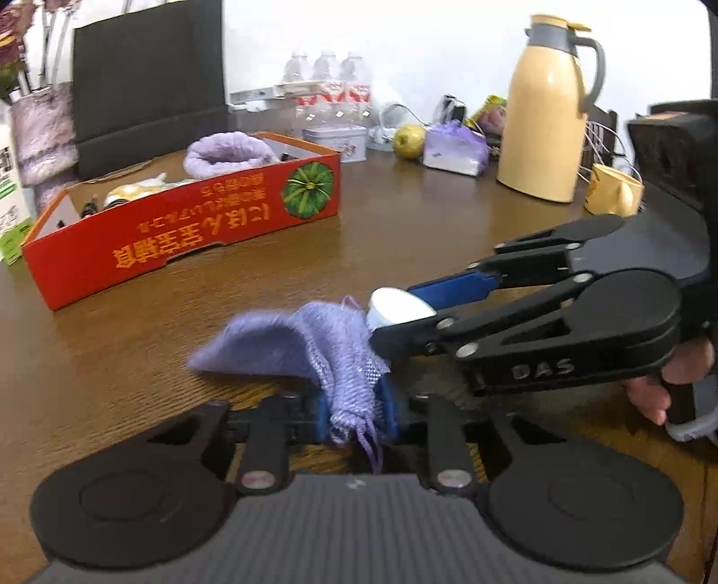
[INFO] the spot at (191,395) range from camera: 6.5 inches
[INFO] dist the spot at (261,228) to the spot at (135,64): 14.4 inches
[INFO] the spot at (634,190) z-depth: 14.0 inches
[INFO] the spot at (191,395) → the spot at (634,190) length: 23.0 inches
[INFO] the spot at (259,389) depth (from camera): 6.7 inches
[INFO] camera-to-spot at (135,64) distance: 12.7 inches
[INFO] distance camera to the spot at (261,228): 12.5 inches
